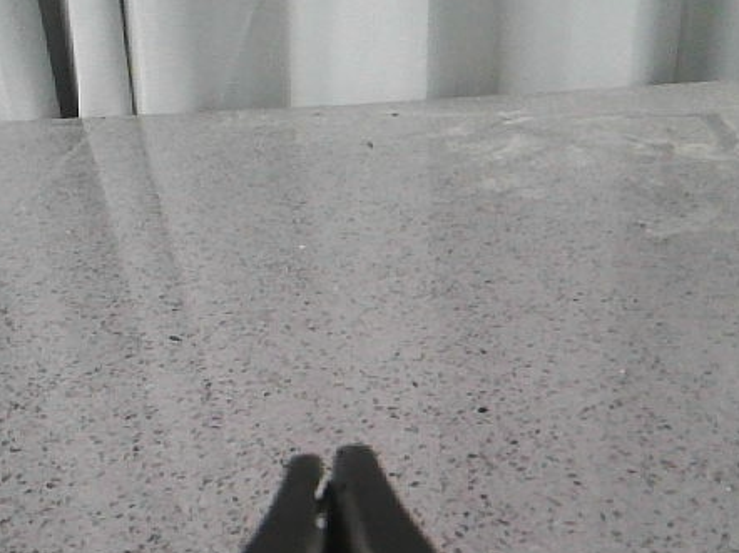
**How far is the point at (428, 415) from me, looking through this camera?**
10.7 in

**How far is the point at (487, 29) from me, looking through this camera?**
25.4 in

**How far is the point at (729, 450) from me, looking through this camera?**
9.9 in

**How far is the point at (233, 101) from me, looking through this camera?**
25.9 in

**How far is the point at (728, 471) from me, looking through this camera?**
9.6 in

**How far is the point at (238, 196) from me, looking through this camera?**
18.6 in

